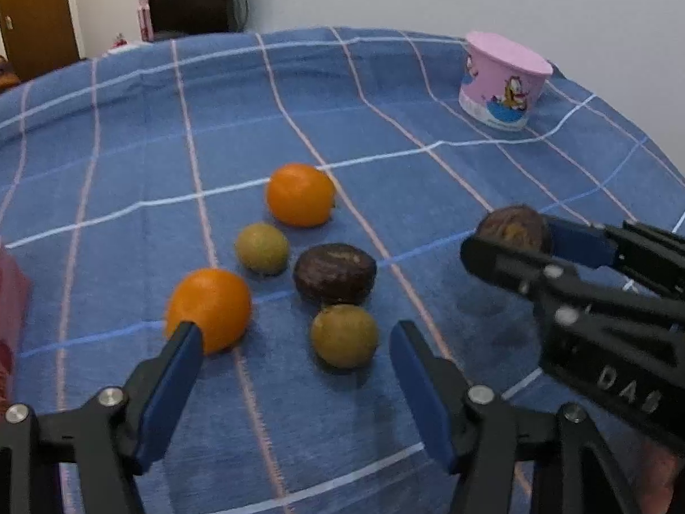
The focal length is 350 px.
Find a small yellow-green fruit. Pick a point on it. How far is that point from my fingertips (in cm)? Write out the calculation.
Where the fingertips would meet: pixel (296, 328), depth ≈ 13.1 cm
Small yellow-green fruit: pixel (342, 333), depth ≈ 13.2 cm
Ahead = object depth - fingertip depth = 13.2 - 13.1 = 0.1 cm
Right of the fingertips ≈ 1.8 cm
Down from the fingertips ≈ 0.2 cm
Total distance = sqrt(ahead^2 + right^2 + down^2) = sqrt(0.1^2 + 1.8^2 + 0.2^2) = 1.8 cm
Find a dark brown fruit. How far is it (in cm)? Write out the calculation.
Position in the image: (336, 272)
Edges: (293, 273), (375, 273)
Apparent size = 375 - 293 = 82 px
Actual size ≈ 3.7 cm
Depth = focal length * actual size / apparent size = 350 * 3.7 / 82 = 15.8 cm
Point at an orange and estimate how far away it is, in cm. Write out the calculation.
Position in the image: (210, 297)
Edges: (172, 294), (247, 324)
Apparent size = sqrt((247 - 172)^2 + (324 - 294)^2) = 81 px
Actual size ≈ 3.4 cm
Depth = focal length * actual size / apparent size = 350 * 3.4 / 81 = 14.7 cm
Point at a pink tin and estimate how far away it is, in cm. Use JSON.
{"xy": [505, 75], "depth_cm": 26.6}
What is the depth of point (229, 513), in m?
0.095
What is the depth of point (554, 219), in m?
0.133
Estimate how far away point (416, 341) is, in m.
0.096
